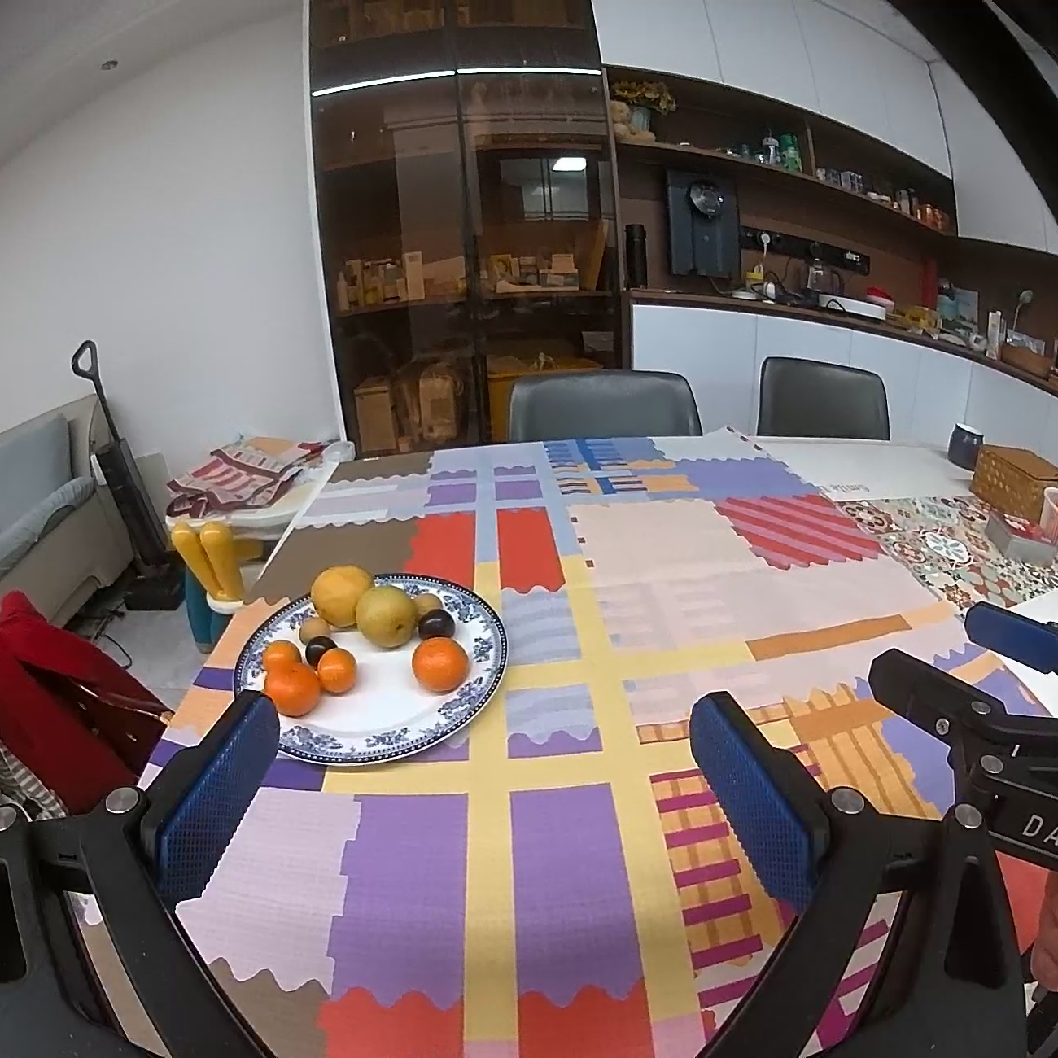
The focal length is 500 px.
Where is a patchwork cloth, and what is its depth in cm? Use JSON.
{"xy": [571, 651], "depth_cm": 37.5}
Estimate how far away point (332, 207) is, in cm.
111.0
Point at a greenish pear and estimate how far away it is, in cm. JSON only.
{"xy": [386, 615], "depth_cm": 37.0}
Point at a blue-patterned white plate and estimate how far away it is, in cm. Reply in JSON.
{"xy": [401, 732], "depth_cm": 30.3}
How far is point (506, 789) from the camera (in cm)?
27.3
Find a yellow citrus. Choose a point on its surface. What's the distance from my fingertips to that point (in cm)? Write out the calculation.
Where the fingertips would meet: pixel (483, 684), depth ≈ 13.1 cm
Yellow citrus: pixel (342, 596), depth ≈ 39.0 cm
Forward = object depth - fingertip depth = 39.0 - 13.1 = 25.9 cm
Right of the fingertips ≈ -11.4 cm
Down from the fingertips ≈ -0.1 cm
Distance = √(forward² + right² + down²) = √(25.9² + (-11.4)² + (-0.1)²) = 28.3 cm
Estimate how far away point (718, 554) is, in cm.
47.7
